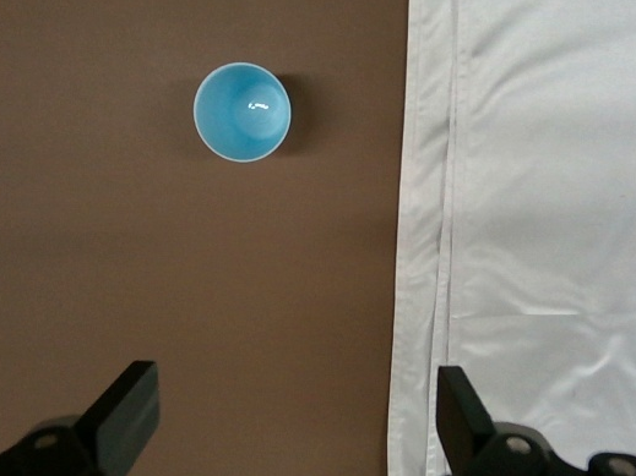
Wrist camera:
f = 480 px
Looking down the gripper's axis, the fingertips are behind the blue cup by 0.29 m.
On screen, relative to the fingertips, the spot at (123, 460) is lower.
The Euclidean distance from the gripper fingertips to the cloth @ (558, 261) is 0.38 m.
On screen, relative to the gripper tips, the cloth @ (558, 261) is higher.
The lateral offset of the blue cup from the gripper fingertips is 0.07 m to the left.
